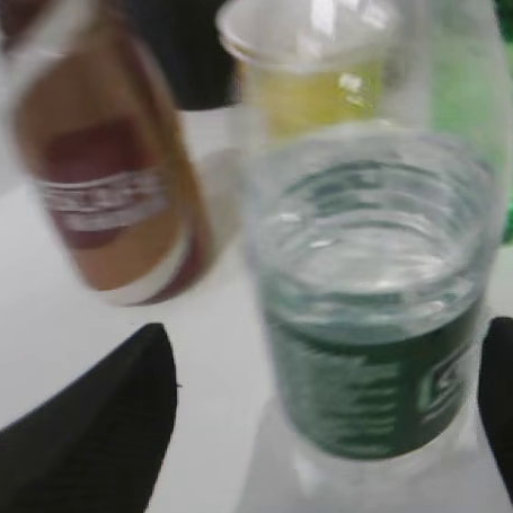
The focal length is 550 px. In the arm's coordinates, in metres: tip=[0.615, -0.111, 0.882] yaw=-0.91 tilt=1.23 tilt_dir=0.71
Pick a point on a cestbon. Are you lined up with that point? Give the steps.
Cestbon: at (369, 304)
Spot straight below the gripper: (329, 366)
Gap right in the image: about 0.010 m
Gap up in the image: about -0.002 m
Image right, in the arm's axes = (cos(yaw), sin(yaw)) = (cos(-0.91), sin(-0.91)) = (0.614, -0.790)
Image up, in the arm's axes = (-sin(yaw), cos(yaw)) = (0.790, 0.614)
Move = gap right * image right + gap up * image up = 0.010 * (0.614, -0.790) + (-0.002) * (0.790, 0.614) = (0.005, -0.009) m
Goal = tip + move = (0.615, -0.111) + (0.005, -0.009) = (0.620, -0.120) m
Distance to move = sqrt(0.005^2 + (-0.009)^2) = 0.010 m
Lined up (within 0.02 m)? 0.010 < 0.02, so yes
